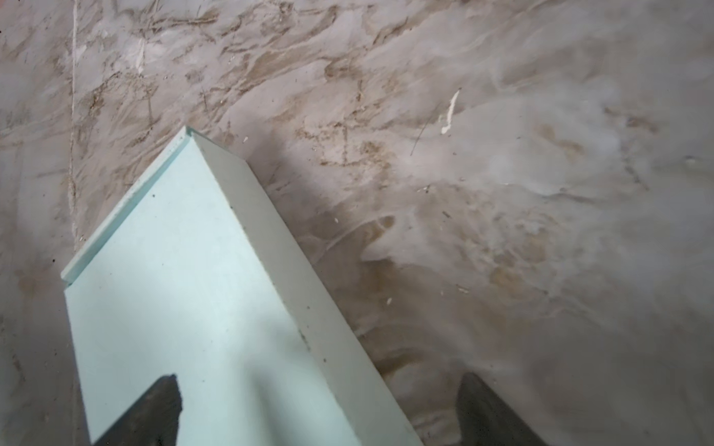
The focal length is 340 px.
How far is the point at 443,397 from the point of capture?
12.8 cm

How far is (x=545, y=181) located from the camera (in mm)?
129

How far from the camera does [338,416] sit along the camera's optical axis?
0.100m

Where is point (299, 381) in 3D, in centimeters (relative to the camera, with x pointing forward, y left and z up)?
(10.6, 1.8, -4.4)

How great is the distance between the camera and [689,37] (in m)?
0.122

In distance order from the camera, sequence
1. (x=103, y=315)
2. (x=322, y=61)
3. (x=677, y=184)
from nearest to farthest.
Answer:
(x=677, y=184)
(x=103, y=315)
(x=322, y=61)

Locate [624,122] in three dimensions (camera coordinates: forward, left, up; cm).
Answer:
(12.4, -8.8, 3.2)

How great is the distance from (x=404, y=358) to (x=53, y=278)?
26.2 centimetres

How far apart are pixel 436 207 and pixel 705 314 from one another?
3.06 inches

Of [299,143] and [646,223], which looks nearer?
[646,223]

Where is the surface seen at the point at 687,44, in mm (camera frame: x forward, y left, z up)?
(122, -106, 55)

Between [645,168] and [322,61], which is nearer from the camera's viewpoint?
[645,168]

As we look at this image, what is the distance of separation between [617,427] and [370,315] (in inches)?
3.06

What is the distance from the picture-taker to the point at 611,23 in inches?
5.16

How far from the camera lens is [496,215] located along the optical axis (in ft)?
0.436

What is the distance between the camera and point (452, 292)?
0.134m

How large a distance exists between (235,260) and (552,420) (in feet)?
0.367

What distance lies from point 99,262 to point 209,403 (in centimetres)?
9.1

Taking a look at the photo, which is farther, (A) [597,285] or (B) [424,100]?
(B) [424,100]

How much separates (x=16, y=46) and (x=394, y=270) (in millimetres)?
542

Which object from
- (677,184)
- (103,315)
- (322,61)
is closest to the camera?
(677,184)

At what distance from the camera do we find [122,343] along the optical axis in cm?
13.7

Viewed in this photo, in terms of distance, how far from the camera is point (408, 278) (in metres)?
0.140
